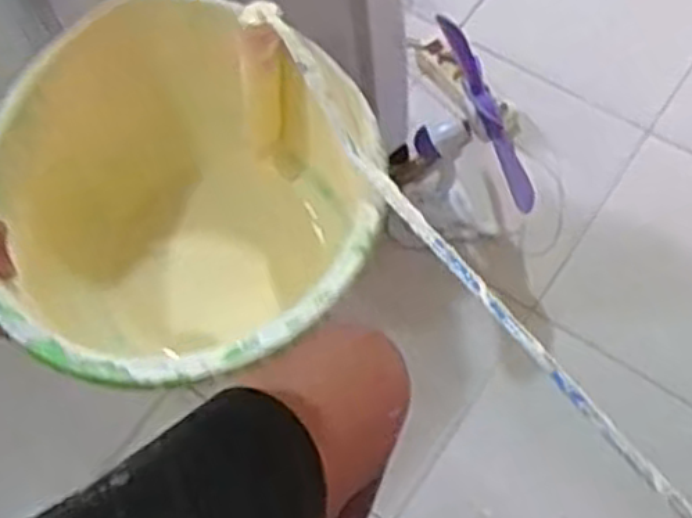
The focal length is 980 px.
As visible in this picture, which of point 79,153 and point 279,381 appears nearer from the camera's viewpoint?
point 79,153

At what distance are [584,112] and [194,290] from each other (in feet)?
3.828

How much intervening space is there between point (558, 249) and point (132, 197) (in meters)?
1.091

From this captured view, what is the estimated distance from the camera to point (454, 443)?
1.468 m

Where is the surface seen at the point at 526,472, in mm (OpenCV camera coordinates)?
(264, 313, 1425)

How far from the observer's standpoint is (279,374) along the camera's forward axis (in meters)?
0.709

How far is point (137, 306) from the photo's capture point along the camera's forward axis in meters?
0.624

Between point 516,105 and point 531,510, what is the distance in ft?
2.260

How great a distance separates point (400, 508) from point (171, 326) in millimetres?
830

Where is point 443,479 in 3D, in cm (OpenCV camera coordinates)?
(14.4, 32.7, 144.7)

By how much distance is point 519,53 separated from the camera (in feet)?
5.660

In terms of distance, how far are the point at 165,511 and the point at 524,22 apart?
4.425 ft

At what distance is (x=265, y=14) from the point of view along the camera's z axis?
0.527m

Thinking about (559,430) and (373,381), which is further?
(559,430)

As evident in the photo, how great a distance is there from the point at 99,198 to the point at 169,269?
6.2cm

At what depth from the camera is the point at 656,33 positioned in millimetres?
1723

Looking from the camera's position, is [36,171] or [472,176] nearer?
[36,171]

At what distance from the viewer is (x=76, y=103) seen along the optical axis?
1.896 ft

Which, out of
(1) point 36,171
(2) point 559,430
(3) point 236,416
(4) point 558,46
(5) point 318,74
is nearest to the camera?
(5) point 318,74

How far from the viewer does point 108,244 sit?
24.08 inches

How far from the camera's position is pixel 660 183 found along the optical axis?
1.601 metres

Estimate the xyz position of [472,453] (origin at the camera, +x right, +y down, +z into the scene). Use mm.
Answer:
(189, 291, 1459)

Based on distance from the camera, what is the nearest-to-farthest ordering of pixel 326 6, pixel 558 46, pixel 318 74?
pixel 318 74 → pixel 326 6 → pixel 558 46
